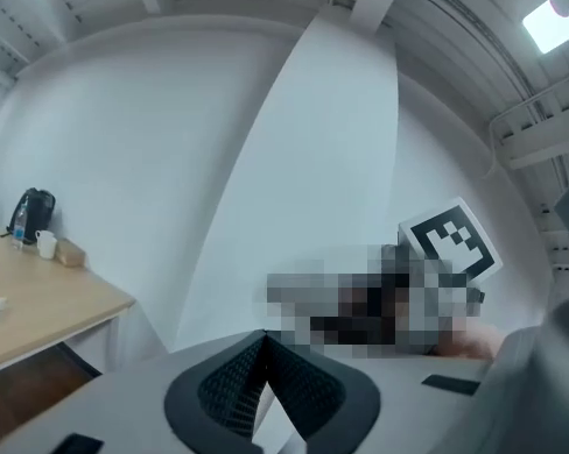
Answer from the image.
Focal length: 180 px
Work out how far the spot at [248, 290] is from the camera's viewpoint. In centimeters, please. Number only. 48.7
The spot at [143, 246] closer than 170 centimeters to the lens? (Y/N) Y
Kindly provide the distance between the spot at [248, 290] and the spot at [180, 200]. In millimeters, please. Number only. 538
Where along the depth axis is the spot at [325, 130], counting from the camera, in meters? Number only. 0.580
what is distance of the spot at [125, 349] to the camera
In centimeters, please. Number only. 58.2
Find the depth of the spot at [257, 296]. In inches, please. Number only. 19.3
